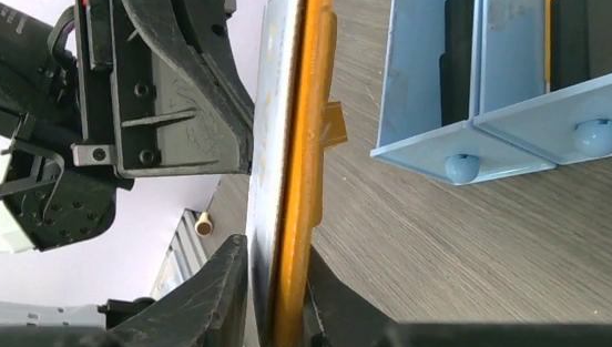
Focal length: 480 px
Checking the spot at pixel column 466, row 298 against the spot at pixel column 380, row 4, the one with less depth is the spot at pixel column 466, row 298.
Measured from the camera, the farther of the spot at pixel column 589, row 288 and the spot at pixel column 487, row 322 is the spot at pixel column 487, row 322.
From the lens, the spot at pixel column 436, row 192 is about 35.2 cm away.
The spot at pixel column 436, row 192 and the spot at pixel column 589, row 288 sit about 12.3 cm from each other.
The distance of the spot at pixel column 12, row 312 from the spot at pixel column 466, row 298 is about 39.3 cm.
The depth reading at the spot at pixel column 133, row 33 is 20.8 cm.
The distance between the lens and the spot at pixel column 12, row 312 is 42.0 cm.
